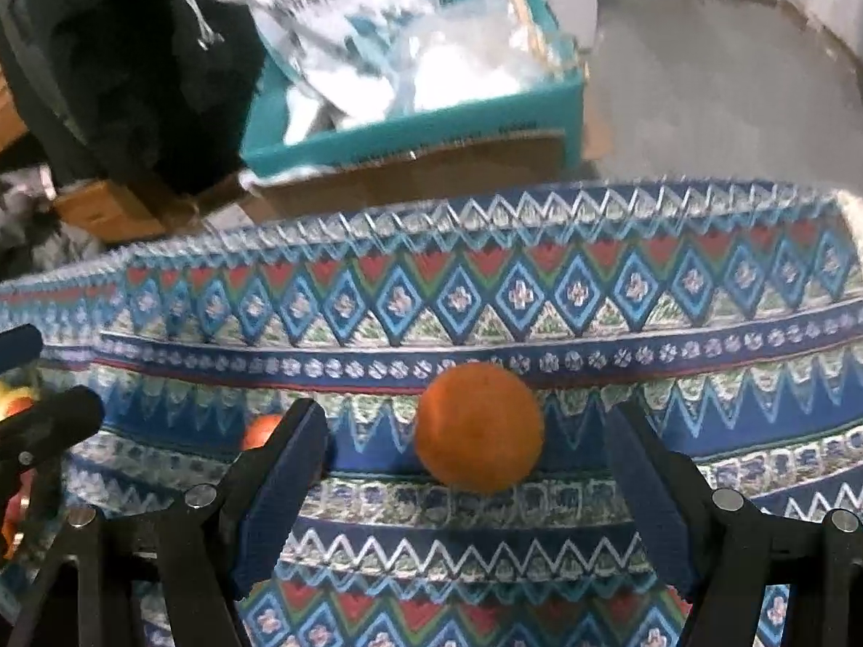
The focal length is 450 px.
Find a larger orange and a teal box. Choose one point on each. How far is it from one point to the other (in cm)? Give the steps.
Larger orange: at (477, 421), depth ≈ 19.5 cm
Teal box: at (554, 106), depth ≈ 39.5 cm
Gap across the image ≈ 24.7 cm
Depth gap = 39.5 - 19.5 = 20.0 cm
Distance = √(gap across the image² + depth gap²) = √(24.7² + 20.0²) = 31.8 cm
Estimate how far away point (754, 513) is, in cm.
6.5
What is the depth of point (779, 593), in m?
0.157
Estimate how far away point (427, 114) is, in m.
0.388
